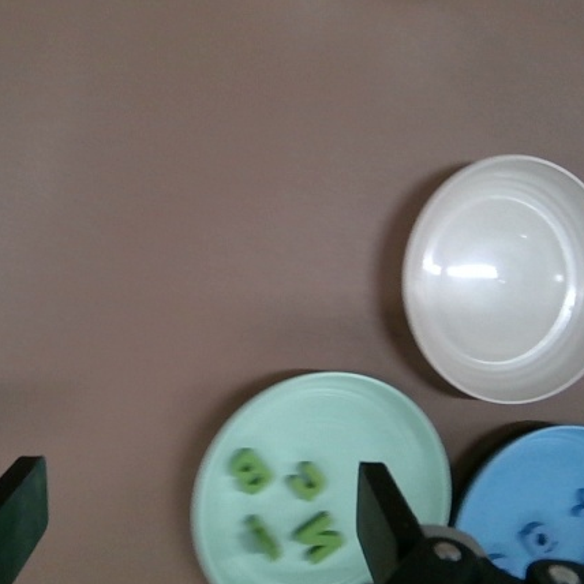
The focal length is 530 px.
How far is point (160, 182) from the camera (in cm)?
38.6
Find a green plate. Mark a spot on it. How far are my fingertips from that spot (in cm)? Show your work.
Where the fingertips would meet: pixel (203, 486), depth: about 16.4 cm
Green plate: pixel (333, 420), depth: about 41.0 cm
Forward = object depth - fingertip depth = 41.0 - 16.4 = 24.6 cm
Right of the fingertips: about 8.6 cm
Down from the fingertips: about 4.2 cm
Total distance = sqrt(forward^2 + right^2 + down^2) = sqrt(24.6^2 + 8.6^2 + 4.2^2) = 26.4 cm
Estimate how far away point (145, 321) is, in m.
0.386
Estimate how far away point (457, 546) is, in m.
0.104
